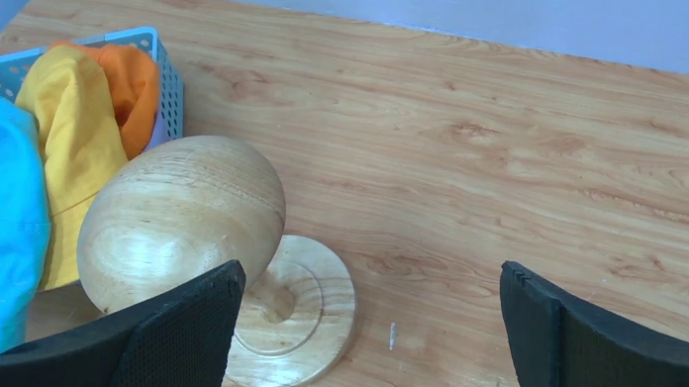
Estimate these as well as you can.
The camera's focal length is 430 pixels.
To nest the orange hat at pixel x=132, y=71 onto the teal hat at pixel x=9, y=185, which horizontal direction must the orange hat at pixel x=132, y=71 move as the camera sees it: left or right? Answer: left
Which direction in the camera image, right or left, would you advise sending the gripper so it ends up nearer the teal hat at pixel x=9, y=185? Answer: left
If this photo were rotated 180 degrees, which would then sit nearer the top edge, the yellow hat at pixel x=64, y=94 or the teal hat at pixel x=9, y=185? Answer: the teal hat
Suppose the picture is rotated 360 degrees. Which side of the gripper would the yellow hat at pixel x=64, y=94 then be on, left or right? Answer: left
